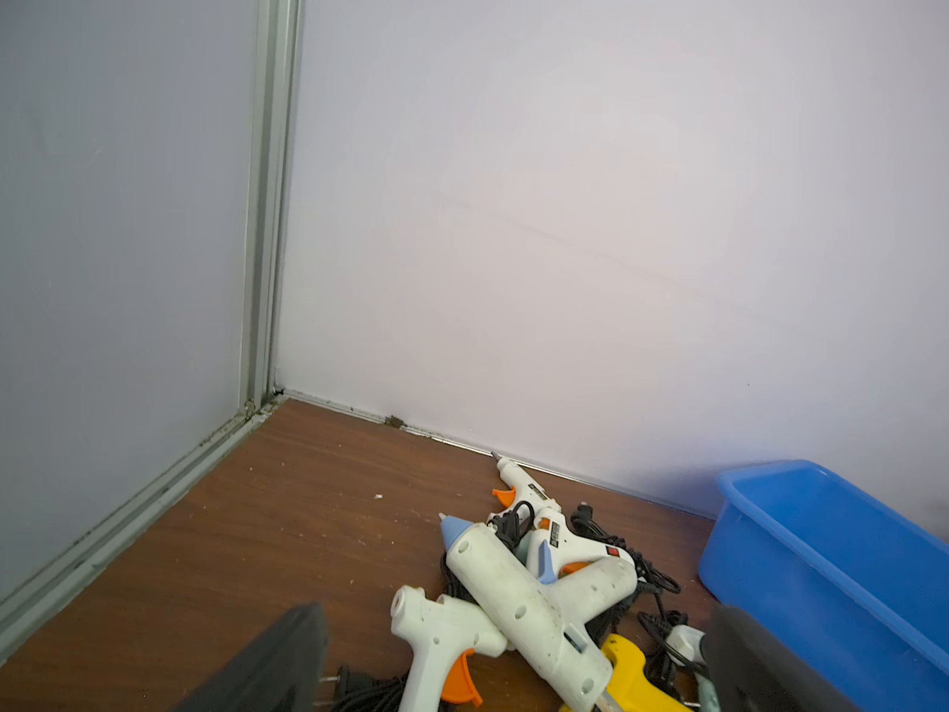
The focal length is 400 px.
**Estimate how far the white glue gun at <449, 629> sits to the left or right of the gripper tips. Measure in mm. A rough figure will do. Format: JSON Use signs: + is right.**
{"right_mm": -40}

**The orange trigger at <461, 690>: left or right of the hand? Format: JSON**
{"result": "left"}

**Suppose you drive the end effector forward by 50 mm. Would you still come up short of the white glue gun at <449, 629>? Format: JSON**
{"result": true}

**camera view, up or down, to get the fingers pointed at the white glue gun at <449, 629>
Format: JSON**
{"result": "down"}

**Estimate how much forward motion is left before the fingertips draw level with the orange trigger at <461, 690>. Measure in mm. A rough figure will do. Format: JSON**
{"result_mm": 88}

